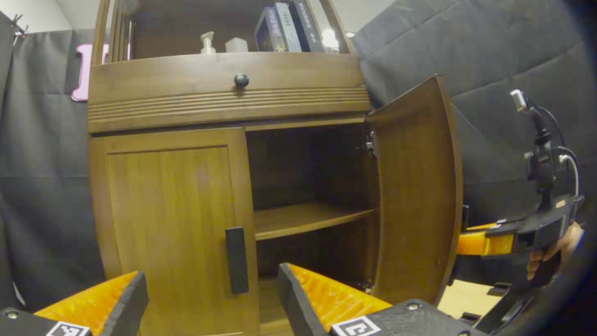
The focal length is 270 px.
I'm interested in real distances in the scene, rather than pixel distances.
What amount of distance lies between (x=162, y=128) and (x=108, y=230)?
17.3 centimetres

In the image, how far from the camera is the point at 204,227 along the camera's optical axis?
322 mm

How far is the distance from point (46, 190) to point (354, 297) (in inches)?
35.55

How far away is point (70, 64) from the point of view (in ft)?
1.919

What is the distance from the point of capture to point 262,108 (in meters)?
0.336

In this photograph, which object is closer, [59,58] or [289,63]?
[289,63]

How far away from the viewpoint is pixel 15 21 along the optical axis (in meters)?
0.403

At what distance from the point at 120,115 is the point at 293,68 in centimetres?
25.1

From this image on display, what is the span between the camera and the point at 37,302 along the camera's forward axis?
1.493ft

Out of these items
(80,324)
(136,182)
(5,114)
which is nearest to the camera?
(80,324)

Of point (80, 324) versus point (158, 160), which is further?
point (158, 160)

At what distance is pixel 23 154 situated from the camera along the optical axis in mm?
488

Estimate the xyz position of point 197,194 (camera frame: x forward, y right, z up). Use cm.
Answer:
(32.0, -12.7, -4.0)

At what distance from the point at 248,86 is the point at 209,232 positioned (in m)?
0.228

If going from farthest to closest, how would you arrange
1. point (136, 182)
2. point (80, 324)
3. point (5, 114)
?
1. point (5, 114)
2. point (136, 182)
3. point (80, 324)

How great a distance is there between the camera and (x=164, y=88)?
301mm

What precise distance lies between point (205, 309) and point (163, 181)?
0.229m

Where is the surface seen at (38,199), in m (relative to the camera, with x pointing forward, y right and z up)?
(0.518, -0.787, -0.152)

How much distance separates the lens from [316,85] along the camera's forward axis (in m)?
0.351

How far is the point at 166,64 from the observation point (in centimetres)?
30.4

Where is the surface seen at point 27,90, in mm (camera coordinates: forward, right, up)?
(487, -880, 283)

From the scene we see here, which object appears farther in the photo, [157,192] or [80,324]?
[157,192]

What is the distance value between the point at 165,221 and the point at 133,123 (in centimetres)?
15.5
